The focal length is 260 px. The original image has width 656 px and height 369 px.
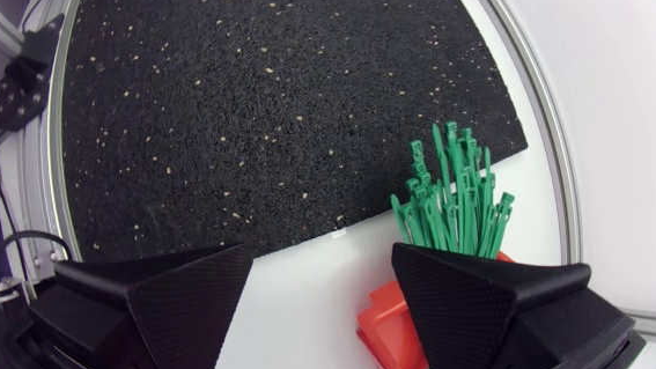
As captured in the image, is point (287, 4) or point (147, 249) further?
point (287, 4)

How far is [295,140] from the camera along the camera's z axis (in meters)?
0.237

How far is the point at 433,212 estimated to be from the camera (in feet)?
0.545

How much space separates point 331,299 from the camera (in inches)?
9.60

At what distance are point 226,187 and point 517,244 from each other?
0.386 metres

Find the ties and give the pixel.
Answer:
(452, 199)

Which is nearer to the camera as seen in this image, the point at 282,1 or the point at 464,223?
the point at 464,223

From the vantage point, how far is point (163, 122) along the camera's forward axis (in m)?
0.211

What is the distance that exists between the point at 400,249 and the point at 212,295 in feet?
0.238

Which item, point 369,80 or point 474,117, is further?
point 474,117

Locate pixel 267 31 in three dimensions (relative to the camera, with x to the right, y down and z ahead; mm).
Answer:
(-63, -161, 239)

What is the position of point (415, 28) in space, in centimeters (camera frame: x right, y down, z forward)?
(11.2, -19.8, 27.9)

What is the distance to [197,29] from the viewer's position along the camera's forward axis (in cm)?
22.3

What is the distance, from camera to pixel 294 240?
0.230 metres

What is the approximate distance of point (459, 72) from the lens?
288 millimetres

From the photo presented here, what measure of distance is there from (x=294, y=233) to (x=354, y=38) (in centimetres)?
21.5

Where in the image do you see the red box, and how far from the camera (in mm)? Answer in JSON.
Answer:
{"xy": [385, 331], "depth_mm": 251}

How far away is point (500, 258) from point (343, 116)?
200mm

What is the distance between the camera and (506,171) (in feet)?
1.007
